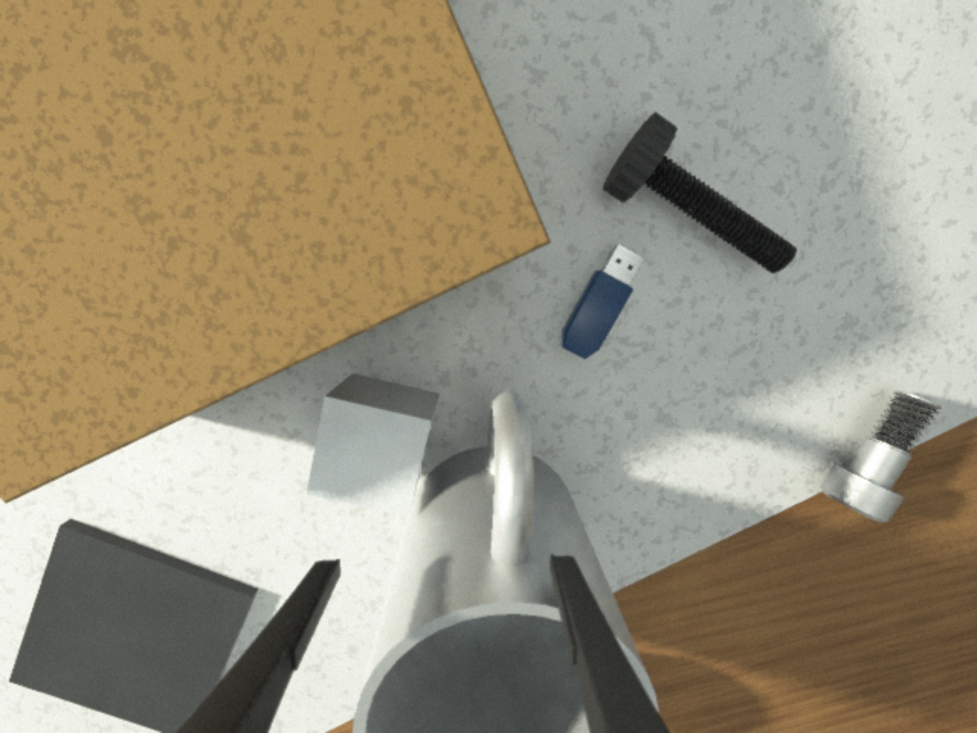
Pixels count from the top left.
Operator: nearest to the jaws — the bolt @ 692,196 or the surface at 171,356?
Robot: The surface at 171,356
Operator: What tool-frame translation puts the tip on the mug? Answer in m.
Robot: Right 0.007 m / down 0.003 m / back 0.002 m
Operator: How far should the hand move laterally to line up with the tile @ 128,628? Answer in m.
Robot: Left 0.146 m
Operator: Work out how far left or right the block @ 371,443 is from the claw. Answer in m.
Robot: Left 0.029 m
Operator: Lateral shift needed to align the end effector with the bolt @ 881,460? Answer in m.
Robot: Right 0.167 m
